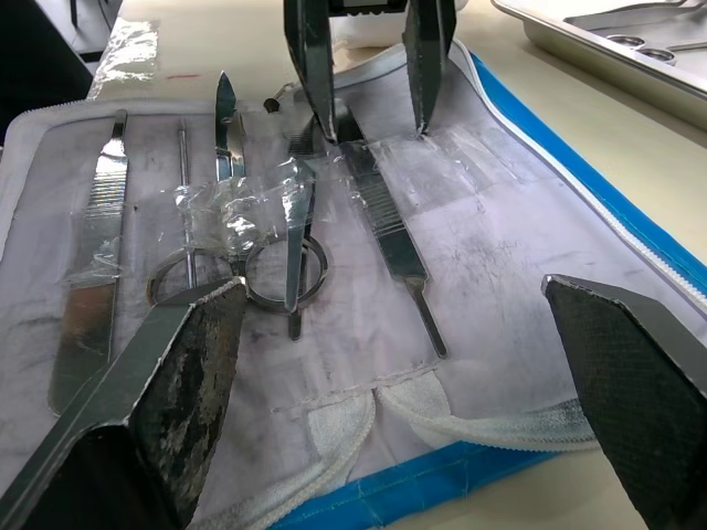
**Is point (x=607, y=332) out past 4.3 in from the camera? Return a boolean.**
false

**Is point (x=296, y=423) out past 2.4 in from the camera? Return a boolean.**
true

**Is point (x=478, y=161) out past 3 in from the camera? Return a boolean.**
true

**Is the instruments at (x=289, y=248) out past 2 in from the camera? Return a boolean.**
true

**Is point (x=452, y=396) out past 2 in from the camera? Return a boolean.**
true

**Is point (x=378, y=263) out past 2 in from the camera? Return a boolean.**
true

